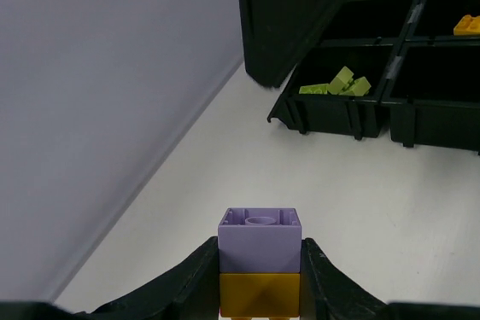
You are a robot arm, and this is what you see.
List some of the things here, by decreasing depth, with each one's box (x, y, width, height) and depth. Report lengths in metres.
green toy brick: [299, 84, 29, 11], 0.529 m
green toy brick: [328, 67, 26, 28], 0.500 m
green toy brick: [339, 77, 33, 19], 0.493 m
black plastic bin: [268, 40, 128, 100], 0.438 m

